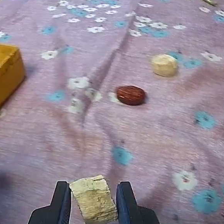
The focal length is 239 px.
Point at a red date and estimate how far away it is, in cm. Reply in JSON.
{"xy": [130, 95], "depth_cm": 22.7}
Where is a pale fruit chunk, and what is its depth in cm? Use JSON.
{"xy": [94, 206], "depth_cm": 10.6}
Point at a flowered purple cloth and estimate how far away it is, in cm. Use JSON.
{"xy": [209, 139], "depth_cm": 19.2}
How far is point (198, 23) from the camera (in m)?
0.34
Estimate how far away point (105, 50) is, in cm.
29.9
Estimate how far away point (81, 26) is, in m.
0.37
